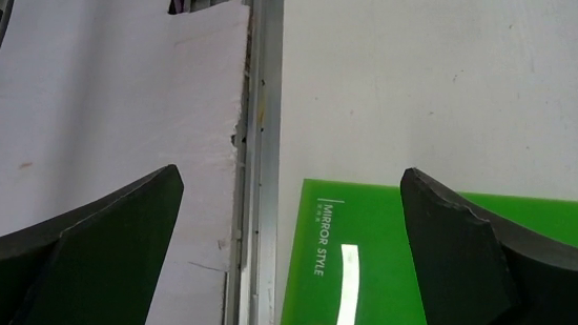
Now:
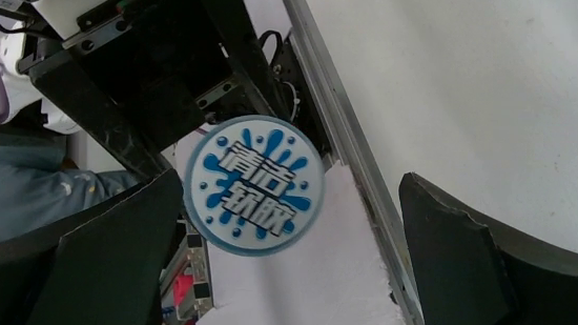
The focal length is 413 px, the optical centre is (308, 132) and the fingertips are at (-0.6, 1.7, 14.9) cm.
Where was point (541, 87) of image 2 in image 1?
[478, 13]
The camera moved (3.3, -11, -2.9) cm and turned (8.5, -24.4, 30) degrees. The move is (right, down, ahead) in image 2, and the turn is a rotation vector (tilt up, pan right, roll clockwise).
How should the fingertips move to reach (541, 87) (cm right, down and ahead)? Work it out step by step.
Match in image 1: (478, 13)
Lens distortion: small
Without the rotation = (478, 13) rotated by (-8.5, 24.4, -30) degrees = (619, -82)
Parallax in y = -82 - 87 = -169 px
Pixels from centre = -82 - 132 = -214 px
Depth = (focal length · move down - pixels from centre · move ahead) / parallax = (413 · (-11) - (-214) · (-2.9)) / (-169) = (-4543 - 620.6) / (-169) = -5163.6 / (-169) = 30.6 cm
Right of the camera ≈ 17.5 cm
Down from the camera ≈ -3.3 cm
From the fingertips = (right, down, depth) - fingertips = (17.5, -3.3, 30.6) - (-0.6, 1.7, 14.9) = (18.1, -5.0, 15.7) cm
Between the fingers? no
